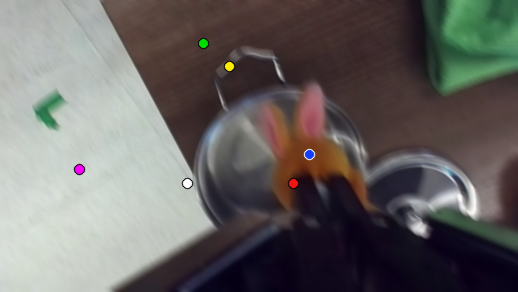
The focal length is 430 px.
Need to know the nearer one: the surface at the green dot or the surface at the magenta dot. surface at the green dot
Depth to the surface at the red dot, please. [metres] 0.166
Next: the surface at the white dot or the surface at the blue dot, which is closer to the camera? surface at the blue dot
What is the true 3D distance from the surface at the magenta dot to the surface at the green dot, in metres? 0.820
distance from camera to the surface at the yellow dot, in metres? 0.249
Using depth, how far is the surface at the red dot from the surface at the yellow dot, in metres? 0.107
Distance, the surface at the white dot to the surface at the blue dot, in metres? 0.848
